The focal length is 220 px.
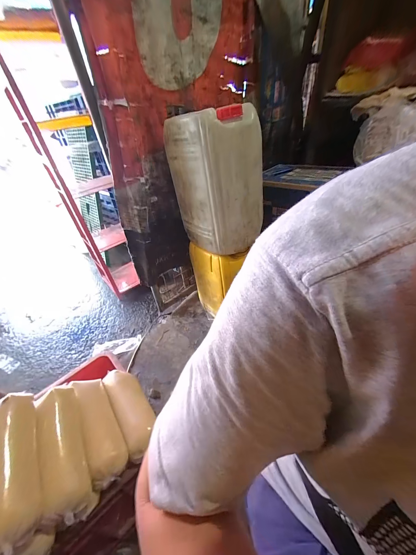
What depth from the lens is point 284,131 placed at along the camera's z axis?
123.1 cm

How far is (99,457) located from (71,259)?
6.254 feet

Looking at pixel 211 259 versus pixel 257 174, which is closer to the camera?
pixel 257 174

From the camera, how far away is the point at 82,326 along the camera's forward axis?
1308mm

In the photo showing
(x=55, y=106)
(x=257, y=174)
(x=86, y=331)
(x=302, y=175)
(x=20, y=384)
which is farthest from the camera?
(x=55, y=106)

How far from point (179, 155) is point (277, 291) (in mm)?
687

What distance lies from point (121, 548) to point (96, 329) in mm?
903

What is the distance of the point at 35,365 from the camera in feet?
3.688

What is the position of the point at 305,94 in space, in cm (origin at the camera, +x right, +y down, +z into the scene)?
(54.0, -101.7, 123.6)

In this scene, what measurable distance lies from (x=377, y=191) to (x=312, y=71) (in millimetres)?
1585

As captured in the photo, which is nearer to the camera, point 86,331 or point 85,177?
point 86,331

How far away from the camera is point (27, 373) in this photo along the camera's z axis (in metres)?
1.095

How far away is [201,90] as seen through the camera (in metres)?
0.822

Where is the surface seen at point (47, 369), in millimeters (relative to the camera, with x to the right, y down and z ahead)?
(-789, 454, 1094)

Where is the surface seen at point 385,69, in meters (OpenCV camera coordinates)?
(0.501, -0.585, 0.627)

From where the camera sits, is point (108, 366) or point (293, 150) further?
point (293, 150)

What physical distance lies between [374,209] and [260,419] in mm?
125

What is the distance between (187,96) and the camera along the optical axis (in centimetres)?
81.1

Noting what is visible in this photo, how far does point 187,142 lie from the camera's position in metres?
0.619

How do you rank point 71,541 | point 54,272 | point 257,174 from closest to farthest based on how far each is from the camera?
point 71,541 → point 257,174 → point 54,272

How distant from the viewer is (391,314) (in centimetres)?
8.9

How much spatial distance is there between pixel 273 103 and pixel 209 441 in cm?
133.2

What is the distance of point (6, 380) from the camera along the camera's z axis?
1.073 metres
